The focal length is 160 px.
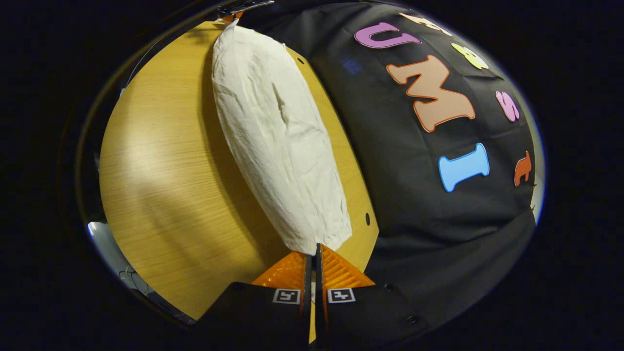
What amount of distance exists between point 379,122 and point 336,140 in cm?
22.9

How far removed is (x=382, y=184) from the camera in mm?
663

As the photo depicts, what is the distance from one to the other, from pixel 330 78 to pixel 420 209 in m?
0.859

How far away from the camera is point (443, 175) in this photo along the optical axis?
50.1cm

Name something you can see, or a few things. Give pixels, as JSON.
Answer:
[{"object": "cable", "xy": [126, 273]}]

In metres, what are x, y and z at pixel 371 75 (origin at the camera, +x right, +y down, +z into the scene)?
(0.267, -0.538, 0.528)

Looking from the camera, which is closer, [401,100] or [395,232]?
[401,100]

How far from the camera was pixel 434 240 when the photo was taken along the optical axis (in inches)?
23.76

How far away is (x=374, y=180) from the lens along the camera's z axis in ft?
2.254

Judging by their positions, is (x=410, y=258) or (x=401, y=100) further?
(x=410, y=258)

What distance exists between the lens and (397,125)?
55.3cm

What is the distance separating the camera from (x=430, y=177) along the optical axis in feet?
1.755

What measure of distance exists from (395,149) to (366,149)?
13.4cm

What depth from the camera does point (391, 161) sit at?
61.1 centimetres

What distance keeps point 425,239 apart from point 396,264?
0.748 feet

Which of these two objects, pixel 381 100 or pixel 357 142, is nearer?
pixel 381 100

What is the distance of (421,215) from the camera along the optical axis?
59.5 cm

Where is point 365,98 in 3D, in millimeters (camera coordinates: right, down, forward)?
(237, -413, 590)
